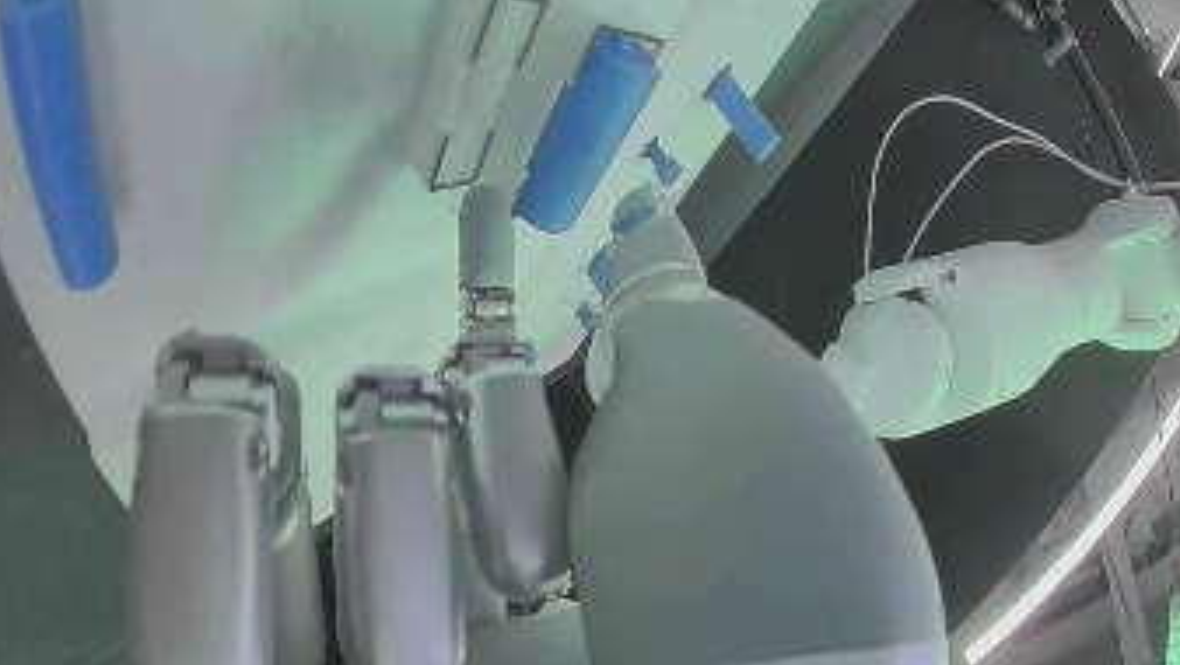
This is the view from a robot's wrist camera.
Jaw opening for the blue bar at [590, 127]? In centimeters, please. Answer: 2.1 cm
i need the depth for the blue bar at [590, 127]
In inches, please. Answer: 5.6 in
